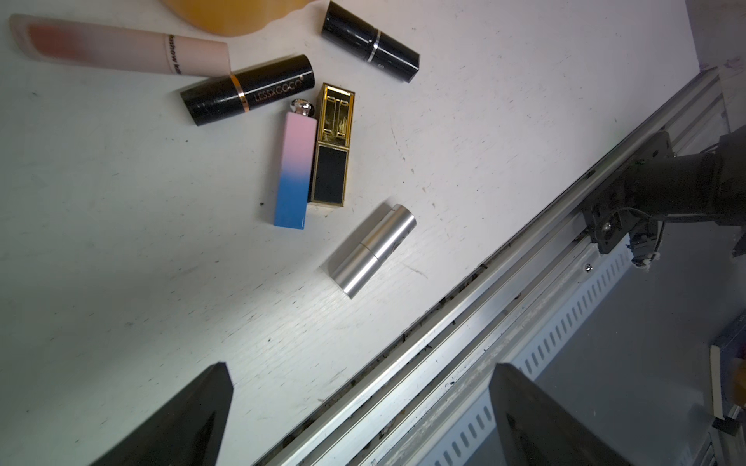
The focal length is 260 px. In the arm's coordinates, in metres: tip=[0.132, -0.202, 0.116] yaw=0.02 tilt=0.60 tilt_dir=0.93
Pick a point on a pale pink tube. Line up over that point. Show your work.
Pale pink tube: pixel (192, 52)
Where the gripper would land: (313, 301)
Error right in the picture ≈ -0.070 m
Error up in the picture ≈ 0.144 m
Picture right, in the arm's axes = (cos(yaw), sin(yaw)) = (cos(0.02), sin(0.02)) = (1.000, 0.020)
Picture up, in the arm's axes = (-sin(yaw), cos(yaw)) = (-0.020, 1.000)
Move = error right × picture right + error up × picture up = -0.070 × (1.000, 0.020) + 0.144 × (-0.020, 1.000) = (-0.073, 0.143) m
New position = tip + move = (0.132, -0.202) + (-0.073, 0.143) = (0.059, -0.059) m
Length of the move = √((-0.073)² + 0.143²) = 0.161 m
Lined up before the move (within 0.02 m)? 0.161 ≥ 0.02, so no
